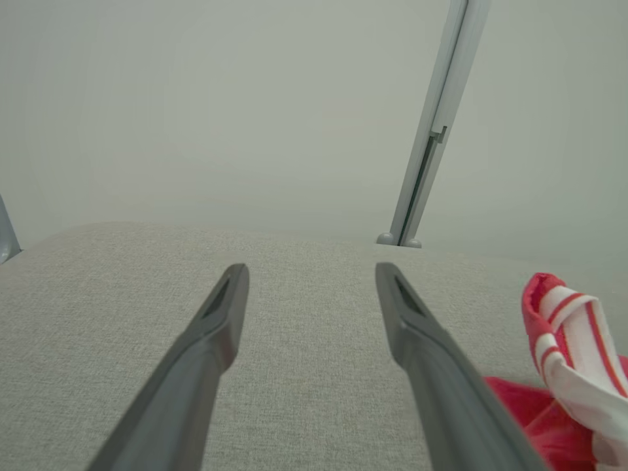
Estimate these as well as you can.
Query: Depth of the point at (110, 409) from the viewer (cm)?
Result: 19.9 cm
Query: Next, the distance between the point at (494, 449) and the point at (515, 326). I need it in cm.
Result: 31.9 cm
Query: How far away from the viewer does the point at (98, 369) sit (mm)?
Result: 224 mm
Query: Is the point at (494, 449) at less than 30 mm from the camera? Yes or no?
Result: No
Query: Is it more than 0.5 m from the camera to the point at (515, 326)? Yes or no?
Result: No
